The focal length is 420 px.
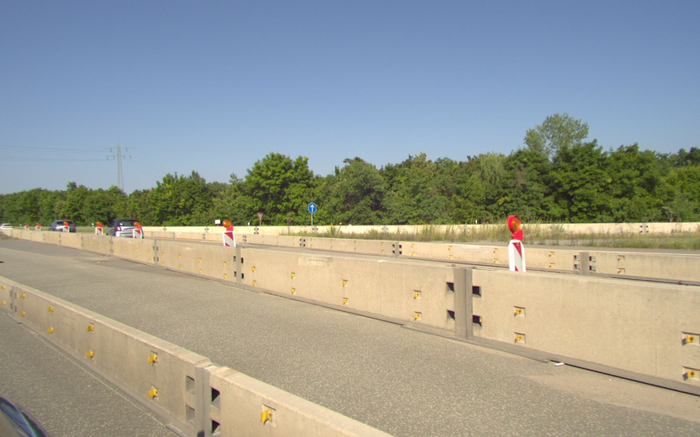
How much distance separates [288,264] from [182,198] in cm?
5566

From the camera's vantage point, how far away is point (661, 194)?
39722 mm

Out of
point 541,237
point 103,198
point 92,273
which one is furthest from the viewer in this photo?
point 103,198

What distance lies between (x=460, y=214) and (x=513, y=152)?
14729 millimetres

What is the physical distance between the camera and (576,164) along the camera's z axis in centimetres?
3960

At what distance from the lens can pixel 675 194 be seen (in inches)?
1467

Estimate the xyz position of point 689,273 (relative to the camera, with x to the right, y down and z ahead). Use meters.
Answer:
(6.33, 0.99, 7.66)

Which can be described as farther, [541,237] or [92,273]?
[541,237]

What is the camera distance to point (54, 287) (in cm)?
997

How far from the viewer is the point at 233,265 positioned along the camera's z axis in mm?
9698

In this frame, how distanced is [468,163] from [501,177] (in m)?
30.5

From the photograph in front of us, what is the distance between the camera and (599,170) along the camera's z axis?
37.8 meters

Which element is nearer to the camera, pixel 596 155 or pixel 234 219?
pixel 596 155

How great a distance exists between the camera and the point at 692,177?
41111 millimetres

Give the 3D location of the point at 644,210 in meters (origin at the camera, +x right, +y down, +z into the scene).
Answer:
(27.01, -0.69, 37.77)

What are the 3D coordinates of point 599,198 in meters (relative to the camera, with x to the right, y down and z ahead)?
(22.67, -1.73, 37.49)

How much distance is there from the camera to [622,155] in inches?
1575

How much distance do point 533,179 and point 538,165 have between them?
1.69 m

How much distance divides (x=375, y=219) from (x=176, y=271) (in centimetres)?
3135

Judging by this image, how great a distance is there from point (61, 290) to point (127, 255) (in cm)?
707

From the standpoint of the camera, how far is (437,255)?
40.9 ft

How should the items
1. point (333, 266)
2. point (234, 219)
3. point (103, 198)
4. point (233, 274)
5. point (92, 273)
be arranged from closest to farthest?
1. point (333, 266)
2. point (233, 274)
3. point (92, 273)
4. point (234, 219)
5. point (103, 198)
